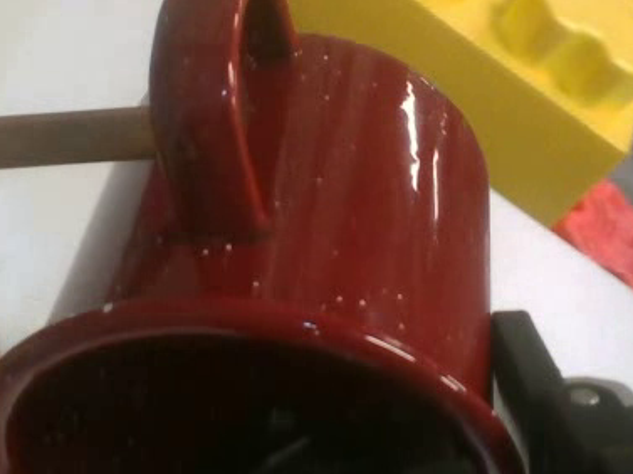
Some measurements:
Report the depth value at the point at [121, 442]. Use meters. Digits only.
0.187
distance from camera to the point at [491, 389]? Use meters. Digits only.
0.162
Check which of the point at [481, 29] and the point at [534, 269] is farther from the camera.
point at [481, 29]
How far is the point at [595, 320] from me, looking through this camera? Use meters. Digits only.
0.467
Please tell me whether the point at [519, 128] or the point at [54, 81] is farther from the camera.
point at [519, 128]
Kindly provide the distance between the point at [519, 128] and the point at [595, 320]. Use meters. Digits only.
0.324
